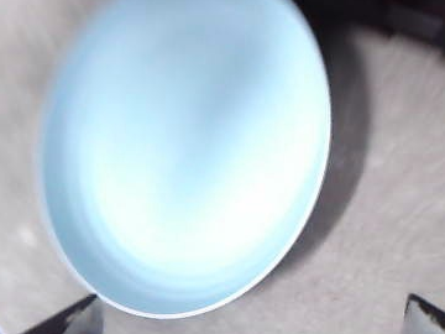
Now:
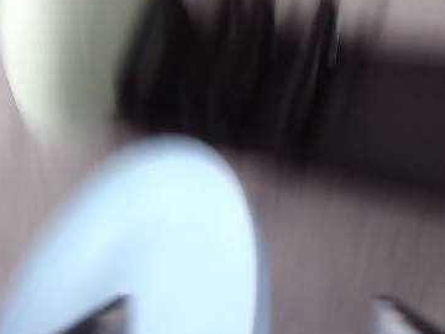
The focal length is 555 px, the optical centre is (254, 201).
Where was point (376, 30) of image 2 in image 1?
out of view
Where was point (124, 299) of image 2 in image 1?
moved
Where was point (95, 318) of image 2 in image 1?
on the gripper
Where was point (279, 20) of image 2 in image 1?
out of view
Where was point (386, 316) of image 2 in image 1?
on the gripper
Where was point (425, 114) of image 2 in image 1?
out of view
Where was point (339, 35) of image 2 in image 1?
out of view
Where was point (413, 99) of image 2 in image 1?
out of view
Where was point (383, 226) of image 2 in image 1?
out of view
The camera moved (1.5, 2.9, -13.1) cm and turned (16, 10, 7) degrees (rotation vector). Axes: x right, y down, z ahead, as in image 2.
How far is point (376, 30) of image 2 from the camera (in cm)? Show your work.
In image 1: out of view, so can't triangulate
Depth by eye ~ 43.7 cm
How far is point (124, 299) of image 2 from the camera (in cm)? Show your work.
In image 1: it moved, so can't triangulate
Depth by eye ~ 11.2 cm
